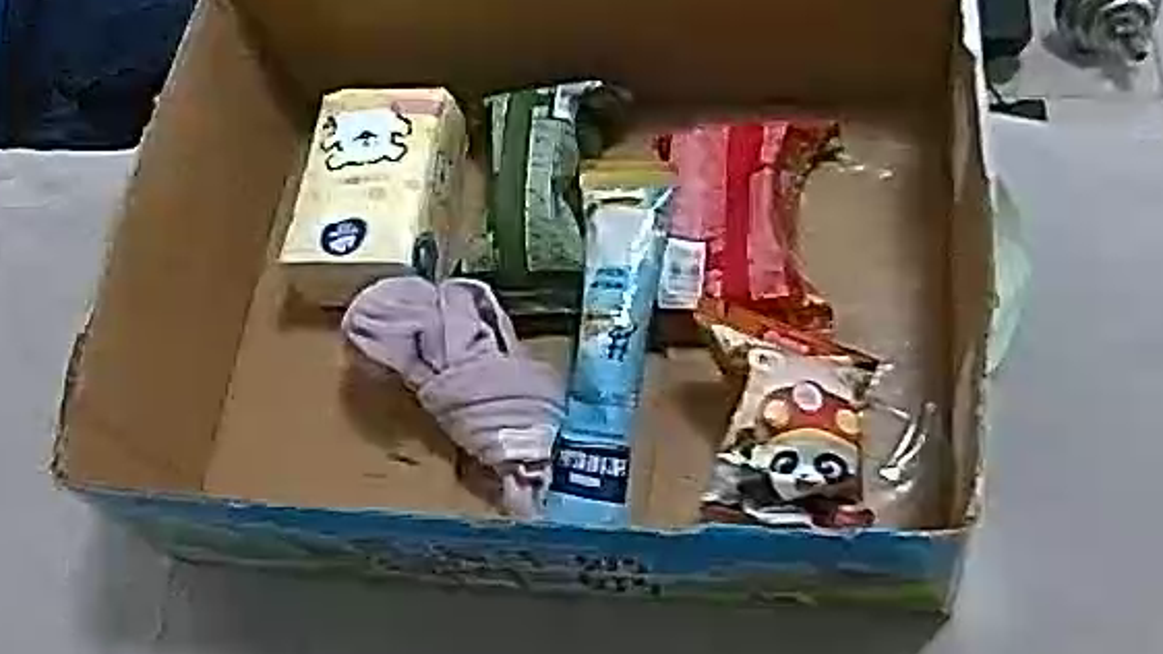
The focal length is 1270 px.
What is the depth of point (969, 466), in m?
0.39
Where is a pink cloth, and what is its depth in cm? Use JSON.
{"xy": [439, 332], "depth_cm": 48.5}
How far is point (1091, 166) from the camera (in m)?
0.54
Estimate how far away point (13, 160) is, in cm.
63.0
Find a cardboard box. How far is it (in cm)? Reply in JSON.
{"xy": [222, 417], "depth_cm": 53.0}
